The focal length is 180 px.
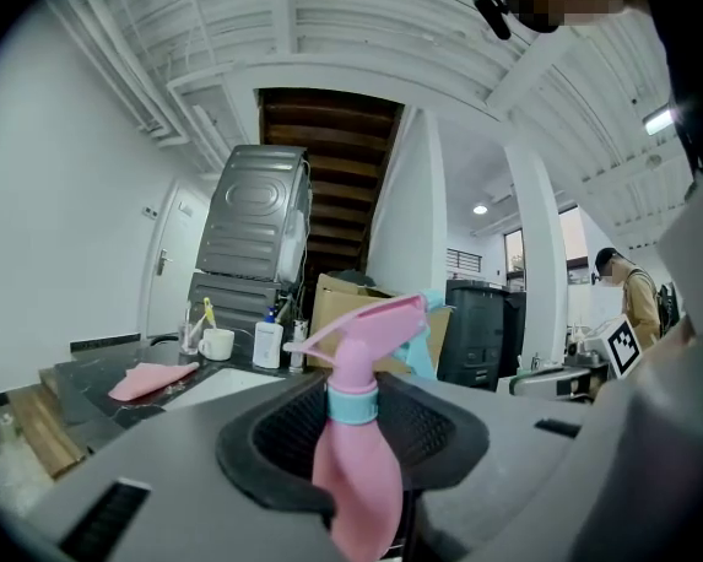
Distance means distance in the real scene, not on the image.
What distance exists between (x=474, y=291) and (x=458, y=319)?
0.729ft

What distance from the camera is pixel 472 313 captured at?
3.519ft

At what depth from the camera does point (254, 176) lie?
93.0 centimetres

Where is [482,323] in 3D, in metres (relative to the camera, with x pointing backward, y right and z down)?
(-1.069, 0.877, 0.279)

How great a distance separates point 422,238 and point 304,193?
84.9cm

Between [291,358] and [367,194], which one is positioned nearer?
[291,358]

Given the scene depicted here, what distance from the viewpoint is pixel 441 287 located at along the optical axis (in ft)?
3.112

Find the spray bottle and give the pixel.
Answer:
(358,465)

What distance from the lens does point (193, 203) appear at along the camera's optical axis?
83.06 inches

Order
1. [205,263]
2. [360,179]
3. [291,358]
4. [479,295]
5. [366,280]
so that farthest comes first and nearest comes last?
1. [360,179]
2. [366,280]
3. [479,295]
4. [205,263]
5. [291,358]

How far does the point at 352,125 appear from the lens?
144.3cm

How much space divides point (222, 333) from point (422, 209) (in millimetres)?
1271

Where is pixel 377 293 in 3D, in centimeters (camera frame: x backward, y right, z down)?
(-104.4, 14.7, 7.3)

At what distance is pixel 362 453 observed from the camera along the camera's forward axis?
80 mm

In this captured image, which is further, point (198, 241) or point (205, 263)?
point (198, 241)

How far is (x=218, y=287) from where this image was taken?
2.785ft

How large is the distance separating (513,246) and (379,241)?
19.636ft

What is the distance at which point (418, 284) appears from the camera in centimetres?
109.2
